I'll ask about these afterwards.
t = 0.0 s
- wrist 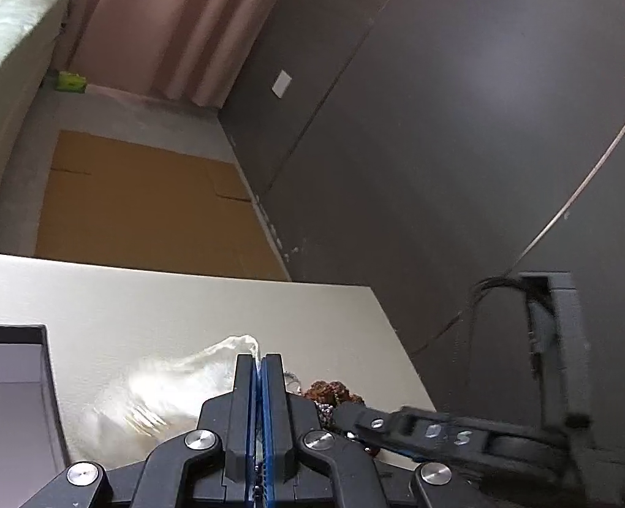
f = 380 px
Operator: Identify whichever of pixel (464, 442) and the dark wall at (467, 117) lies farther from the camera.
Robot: The dark wall at (467, 117)
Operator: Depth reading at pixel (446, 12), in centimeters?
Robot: 72.8 cm
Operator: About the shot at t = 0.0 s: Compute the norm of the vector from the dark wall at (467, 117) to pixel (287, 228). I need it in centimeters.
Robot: 62.1 cm
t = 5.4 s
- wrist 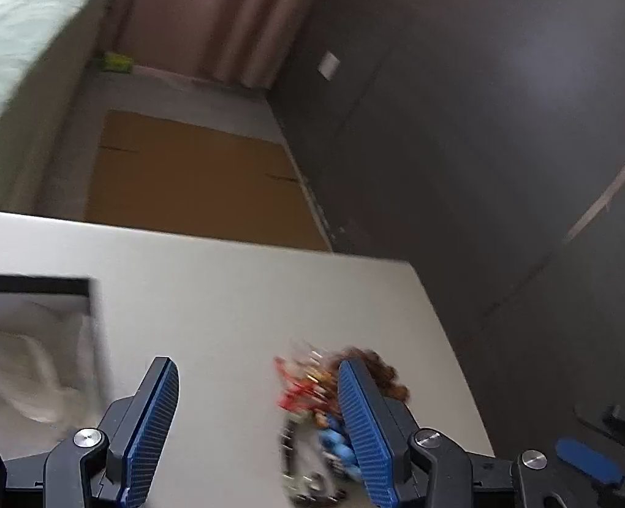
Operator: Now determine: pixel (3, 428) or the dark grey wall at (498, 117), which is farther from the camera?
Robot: The dark grey wall at (498, 117)
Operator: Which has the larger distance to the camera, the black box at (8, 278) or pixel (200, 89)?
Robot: Pixel (200, 89)
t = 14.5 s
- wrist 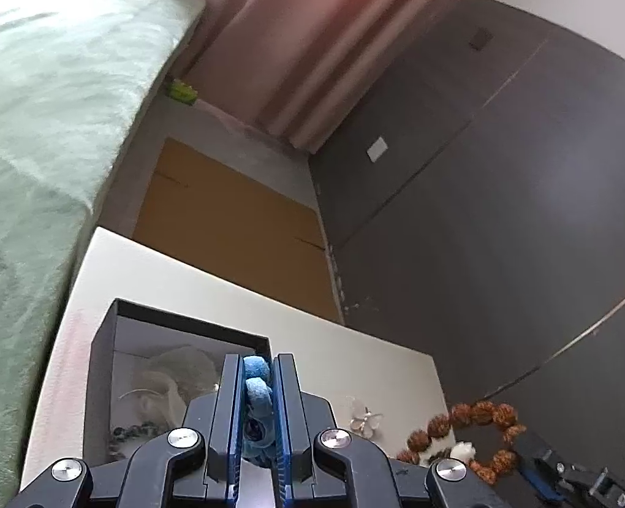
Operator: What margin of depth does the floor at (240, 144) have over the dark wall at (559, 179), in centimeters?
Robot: 76.2 cm
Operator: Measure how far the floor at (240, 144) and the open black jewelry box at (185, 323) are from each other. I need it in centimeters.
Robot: 141.4 cm
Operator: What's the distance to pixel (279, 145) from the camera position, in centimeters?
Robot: 173.0 cm
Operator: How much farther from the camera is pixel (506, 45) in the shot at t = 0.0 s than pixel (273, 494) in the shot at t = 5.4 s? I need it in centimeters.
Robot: 43.6 cm
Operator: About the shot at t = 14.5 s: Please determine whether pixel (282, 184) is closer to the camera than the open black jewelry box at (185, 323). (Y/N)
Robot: N
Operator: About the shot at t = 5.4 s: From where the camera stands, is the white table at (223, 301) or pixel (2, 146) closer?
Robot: The white table at (223, 301)
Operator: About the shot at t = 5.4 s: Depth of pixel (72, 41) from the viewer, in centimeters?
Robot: 59.0 cm
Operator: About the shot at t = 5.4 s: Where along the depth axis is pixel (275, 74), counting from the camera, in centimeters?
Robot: 153.8 cm
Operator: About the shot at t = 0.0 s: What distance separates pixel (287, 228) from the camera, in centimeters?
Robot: 112.6 cm
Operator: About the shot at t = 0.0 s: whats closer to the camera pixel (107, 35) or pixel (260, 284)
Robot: Pixel (260, 284)
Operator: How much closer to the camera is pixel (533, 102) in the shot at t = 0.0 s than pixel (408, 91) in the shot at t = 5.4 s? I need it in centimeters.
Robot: 31.4 cm
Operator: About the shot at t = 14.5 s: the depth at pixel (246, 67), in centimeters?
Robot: 140.7 cm
